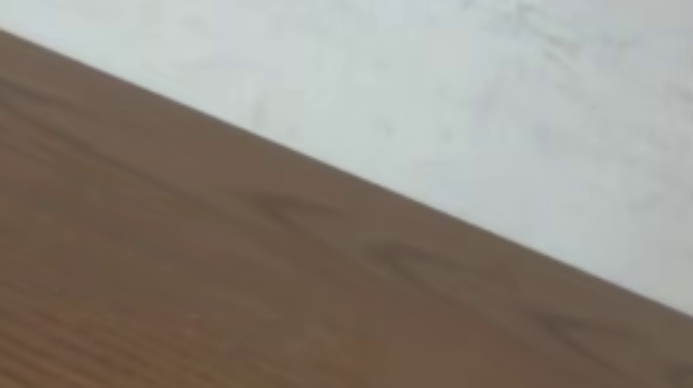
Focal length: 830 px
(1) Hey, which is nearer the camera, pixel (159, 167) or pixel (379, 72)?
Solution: pixel (159, 167)
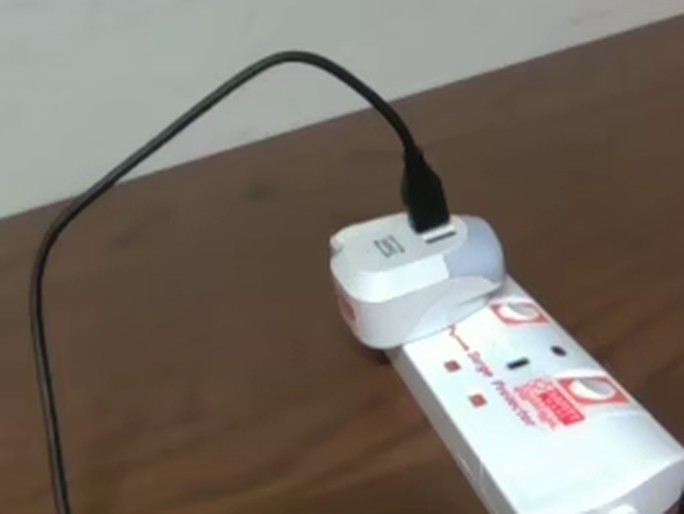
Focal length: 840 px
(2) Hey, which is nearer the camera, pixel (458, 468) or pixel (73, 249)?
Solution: pixel (458, 468)
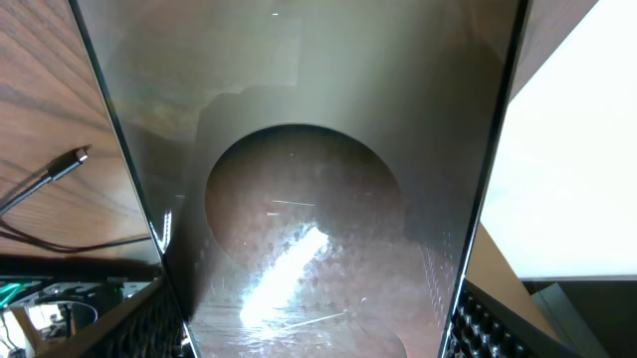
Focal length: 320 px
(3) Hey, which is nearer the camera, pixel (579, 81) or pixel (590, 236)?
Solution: pixel (579, 81)
